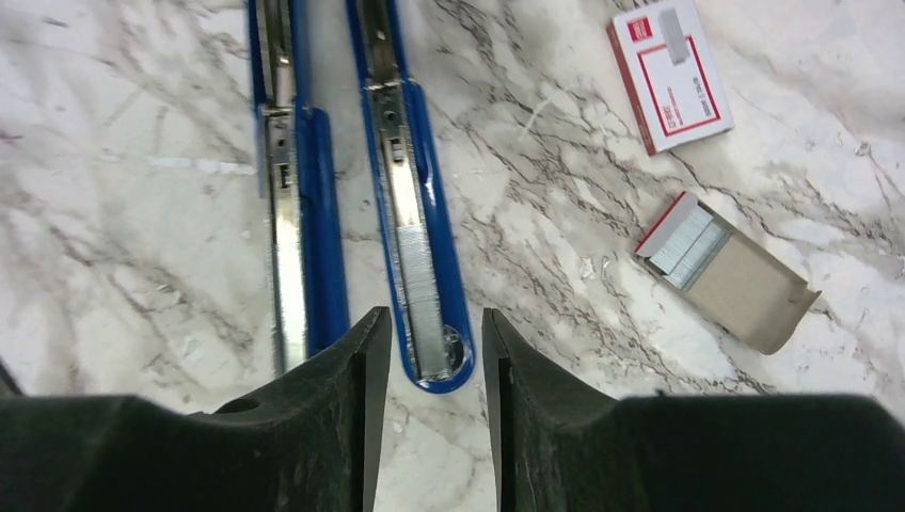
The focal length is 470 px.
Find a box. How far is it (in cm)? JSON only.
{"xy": [664, 58], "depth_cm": 21.7}
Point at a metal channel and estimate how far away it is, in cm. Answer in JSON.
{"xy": [431, 357], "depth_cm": 20.5}
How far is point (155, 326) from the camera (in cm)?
24.1
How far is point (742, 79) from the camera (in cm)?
22.5
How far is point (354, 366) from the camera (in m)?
0.096
